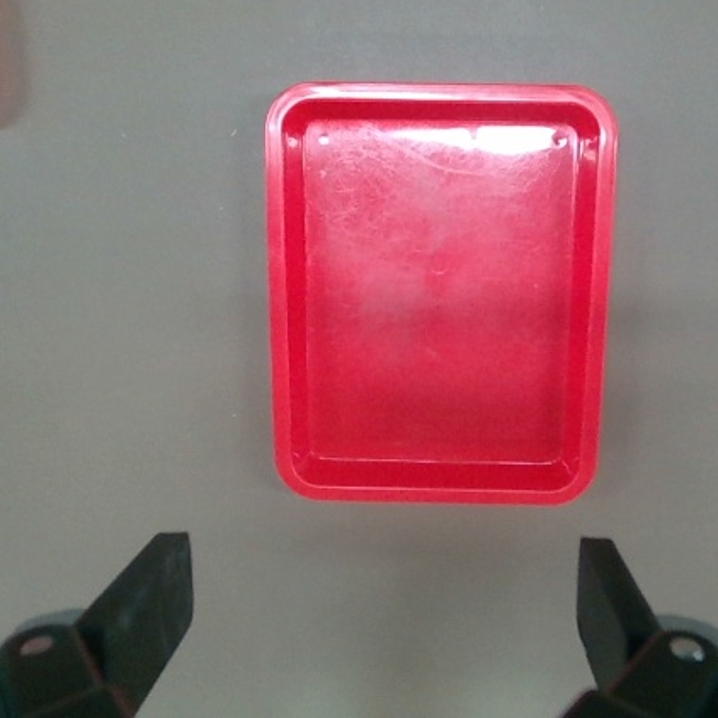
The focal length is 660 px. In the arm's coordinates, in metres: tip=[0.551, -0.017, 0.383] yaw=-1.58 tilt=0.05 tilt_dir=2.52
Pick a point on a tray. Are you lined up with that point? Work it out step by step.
Tray: at (439, 215)
Going straight down, the gripper lands at: (429, 313)
Gap right in the image ≈ 0.008 m
Gap up in the image ≈ 0.079 m
Image right, in the arm's axes = (cos(yaw), sin(yaw)) = (cos(-1.58), sin(-1.58)) = (-0.009, -1.000)
Image up, in the arm's axes = (-sin(yaw), cos(yaw)) = (1.000, -0.009)
Move = gap right × image right + gap up × image up = 0.008 × (-0.009, -1.000) + 0.079 × (1.000, -0.009) = (0.079, -0.009) m
Target = tip + move = (0.551, -0.017) + (0.079, -0.009) = (0.630, -0.026) m
Distance to move = √(0.079² + (-0.009)²) = 0.080 m
Lined up (within 0.02 m)? 0.080 ≥ 0.02, so no
